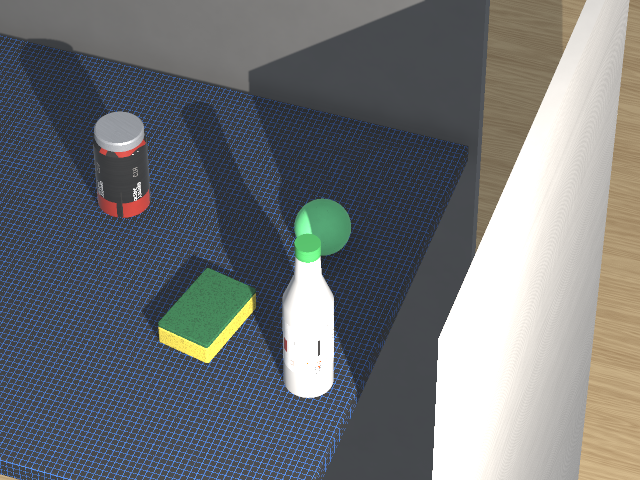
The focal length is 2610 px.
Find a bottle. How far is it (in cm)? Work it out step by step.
Pixel: (308, 324)
Edges: (283, 316), (333, 316)
Apparent span = 333 - 283 = 50 px
True span ≈ 5.8 cm
Distance = focal length × true span / apparent span = 2610 × 5.8 / 50 = 302.8 cm
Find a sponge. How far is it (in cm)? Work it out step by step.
Pixel: (207, 315)
Edges: (177, 349), (236, 280)
Apparent span = √((236 - 177)² + (349 - 280)²) = 91 px
True span ≈ 11.7 cm
Distance = focal length × true span / apparent span = 2610 × 11.7 / 91 = 335.6 cm
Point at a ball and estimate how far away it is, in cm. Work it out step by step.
Pixel: (324, 224)
Edges: (301, 209), (346, 241)
Apparent span = √((346 - 301)² + (241 - 209)²) = 55 px
True span ≈ 6.8 cm
Distance = focal length × true span / apparent span = 2610 × 6.8 / 55 = 322.7 cm
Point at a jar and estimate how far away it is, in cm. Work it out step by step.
Pixel: (121, 164)
Edges: (117, 112), (125, 217)
Apparent span = √((125 - 117)² + (217 - 112)²) = 105 px
True span ≈ 13.9 cm
Distance = focal length × true span / apparent span = 2610 × 13.9 / 105 = 345.5 cm
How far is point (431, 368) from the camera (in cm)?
375.3
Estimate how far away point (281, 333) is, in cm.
317.5
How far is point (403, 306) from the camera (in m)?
3.68
